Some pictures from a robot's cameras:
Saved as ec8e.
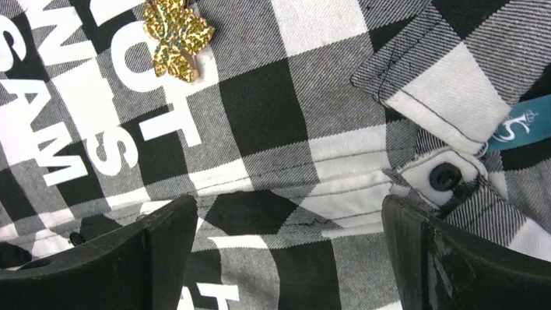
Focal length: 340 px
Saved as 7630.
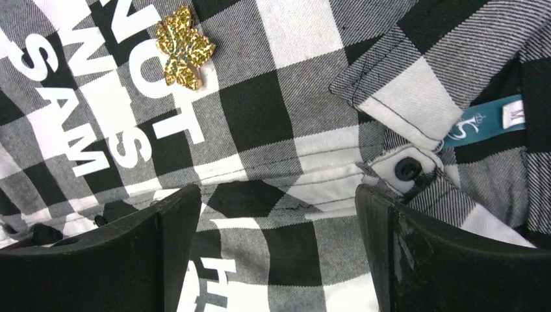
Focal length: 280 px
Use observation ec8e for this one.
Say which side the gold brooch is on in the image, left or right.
Left.
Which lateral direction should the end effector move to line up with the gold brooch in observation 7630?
Left.
